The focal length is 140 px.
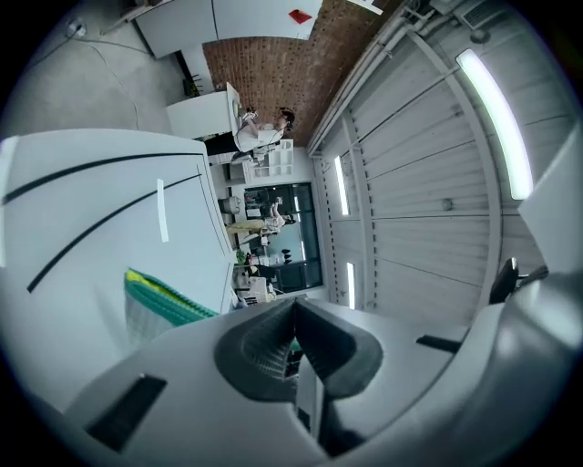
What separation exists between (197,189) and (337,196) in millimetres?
3514

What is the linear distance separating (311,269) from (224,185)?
11.712ft

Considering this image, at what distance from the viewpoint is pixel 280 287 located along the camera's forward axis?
165.04 inches

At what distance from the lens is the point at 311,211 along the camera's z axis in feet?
13.88

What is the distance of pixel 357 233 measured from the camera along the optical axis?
287.8 centimetres

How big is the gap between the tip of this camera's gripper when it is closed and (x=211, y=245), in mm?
476

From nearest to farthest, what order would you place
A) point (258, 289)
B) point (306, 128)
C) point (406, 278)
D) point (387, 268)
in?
point (406, 278) → point (387, 268) → point (258, 289) → point (306, 128)

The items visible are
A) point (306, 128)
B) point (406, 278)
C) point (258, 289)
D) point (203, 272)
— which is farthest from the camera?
point (306, 128)

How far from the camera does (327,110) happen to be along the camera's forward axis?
231.0 centimetres

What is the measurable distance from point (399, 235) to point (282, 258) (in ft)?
9.60

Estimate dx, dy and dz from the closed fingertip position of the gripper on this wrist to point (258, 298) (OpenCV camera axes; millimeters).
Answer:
(-636, 1162, 2251)

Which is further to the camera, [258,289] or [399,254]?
[258,289]

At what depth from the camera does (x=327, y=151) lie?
136.09 inches

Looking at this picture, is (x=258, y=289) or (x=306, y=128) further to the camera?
(x=306, y=128)

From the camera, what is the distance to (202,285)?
14.14 inches

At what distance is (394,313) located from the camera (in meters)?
1.91

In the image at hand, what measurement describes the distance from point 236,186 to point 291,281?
3.30m

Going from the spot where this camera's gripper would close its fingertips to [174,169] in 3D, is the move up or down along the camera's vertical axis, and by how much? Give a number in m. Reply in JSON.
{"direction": "up", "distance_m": 0.214}

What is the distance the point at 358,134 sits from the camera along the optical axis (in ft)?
7.13

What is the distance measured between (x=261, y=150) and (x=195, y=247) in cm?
205.4

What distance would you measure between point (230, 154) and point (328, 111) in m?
2.25

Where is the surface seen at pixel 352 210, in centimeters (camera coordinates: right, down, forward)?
(135.6, -50.8, 290.9)

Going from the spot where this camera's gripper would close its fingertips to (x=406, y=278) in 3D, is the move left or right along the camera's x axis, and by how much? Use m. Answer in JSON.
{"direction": "right", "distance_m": 1.741}

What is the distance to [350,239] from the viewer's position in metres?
3.19

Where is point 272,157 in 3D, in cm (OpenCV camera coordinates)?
(-49.9, -194.1, 325.2)

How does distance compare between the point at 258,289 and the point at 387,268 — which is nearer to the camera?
the point at 387,268

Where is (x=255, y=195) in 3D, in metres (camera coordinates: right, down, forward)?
(-1.097, -1.114, 3.951)
